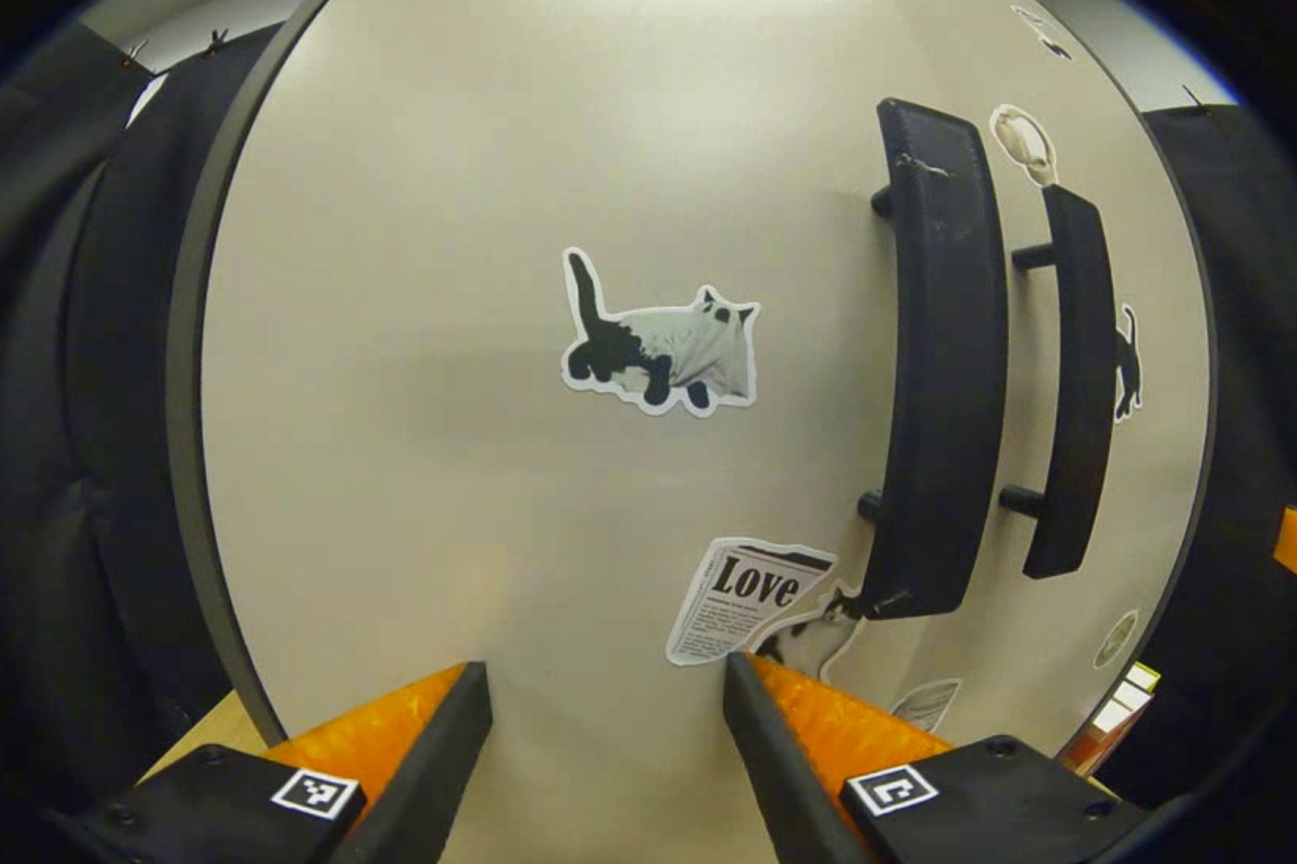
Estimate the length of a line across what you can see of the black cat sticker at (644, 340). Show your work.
Actual size ≈ 5.2 cm
Edges: (573, 320), (755, 371)
Size in pixels = sqrt((755 - 573)^2 + (371 - 320)^2) = 189 px
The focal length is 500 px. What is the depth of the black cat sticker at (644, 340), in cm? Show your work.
Depth = focal length * actual size / size in pixels = 500 * 5.2 / 189 = 13.8 cm
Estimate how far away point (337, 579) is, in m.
0.14
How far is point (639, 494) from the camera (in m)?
0.14
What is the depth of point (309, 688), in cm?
15.0
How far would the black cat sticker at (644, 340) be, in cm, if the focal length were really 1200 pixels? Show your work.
Depth = focal length * actual size / size in pixels = 1200 * 5.2 / 189 = 33.0 cm
